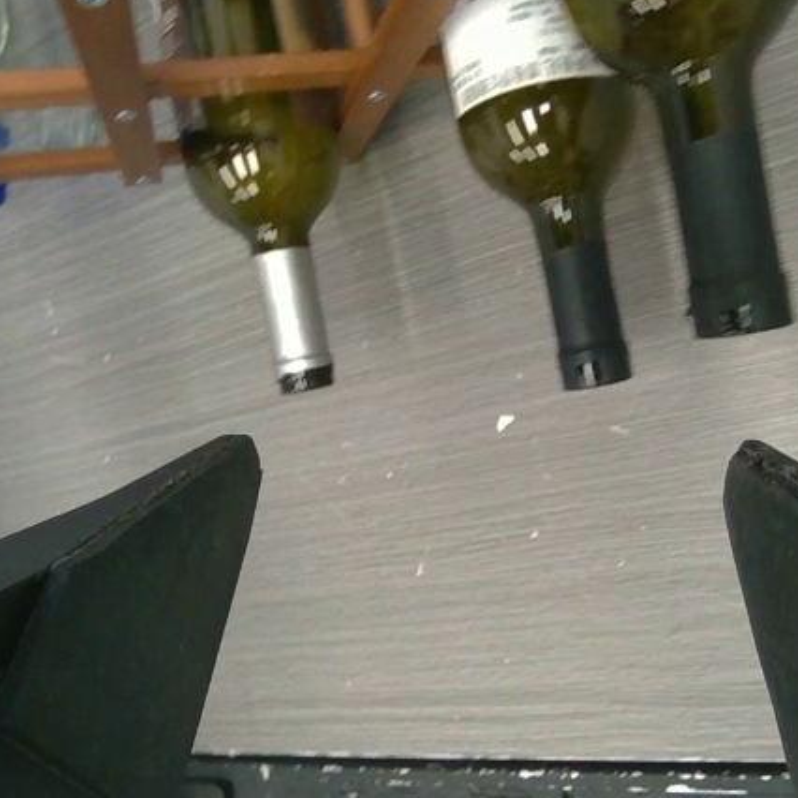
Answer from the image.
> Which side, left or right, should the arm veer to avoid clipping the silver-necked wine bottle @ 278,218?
right
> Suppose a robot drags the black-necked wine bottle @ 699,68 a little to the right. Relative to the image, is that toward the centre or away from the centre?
away from the centre
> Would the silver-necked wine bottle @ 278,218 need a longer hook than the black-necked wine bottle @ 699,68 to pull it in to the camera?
yes
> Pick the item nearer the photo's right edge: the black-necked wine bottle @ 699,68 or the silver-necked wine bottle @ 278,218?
the black-necked wine bottle
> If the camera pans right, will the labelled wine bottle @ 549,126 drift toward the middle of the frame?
yes
